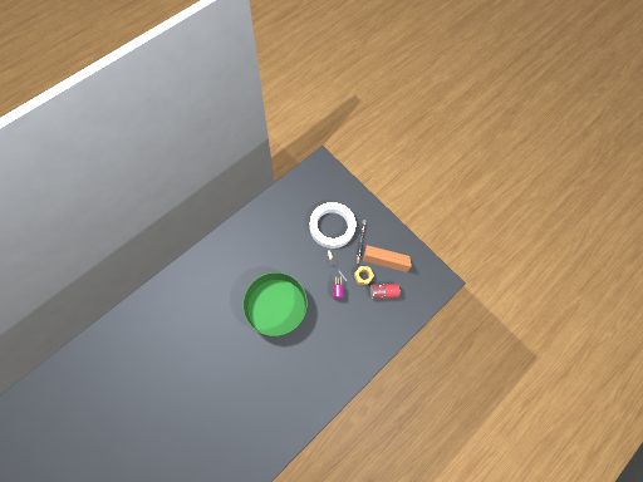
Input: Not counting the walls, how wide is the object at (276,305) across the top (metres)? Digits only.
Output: 0.13
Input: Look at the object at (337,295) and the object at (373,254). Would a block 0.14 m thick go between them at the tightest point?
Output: No.
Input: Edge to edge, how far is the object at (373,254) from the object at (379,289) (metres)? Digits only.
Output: 0.04
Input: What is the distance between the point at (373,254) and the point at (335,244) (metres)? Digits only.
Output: 0.09
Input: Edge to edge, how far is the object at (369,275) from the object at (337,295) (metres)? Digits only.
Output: 0.03
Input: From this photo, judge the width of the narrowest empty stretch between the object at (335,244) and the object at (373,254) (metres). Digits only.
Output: 0.04
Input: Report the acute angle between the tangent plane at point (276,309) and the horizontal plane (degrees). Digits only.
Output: 0
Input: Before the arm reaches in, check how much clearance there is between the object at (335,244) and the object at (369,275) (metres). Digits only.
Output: 0.07
